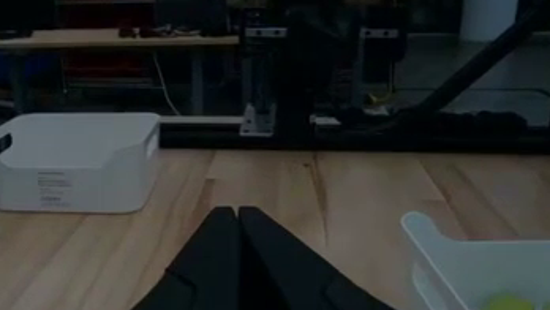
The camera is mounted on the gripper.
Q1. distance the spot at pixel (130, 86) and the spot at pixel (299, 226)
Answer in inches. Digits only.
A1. 126.2

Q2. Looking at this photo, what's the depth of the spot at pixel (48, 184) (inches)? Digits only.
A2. 21.2

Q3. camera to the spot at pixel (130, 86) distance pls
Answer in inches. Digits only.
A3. 138.5

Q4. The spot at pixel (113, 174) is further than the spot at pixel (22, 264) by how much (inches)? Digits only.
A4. 3.4

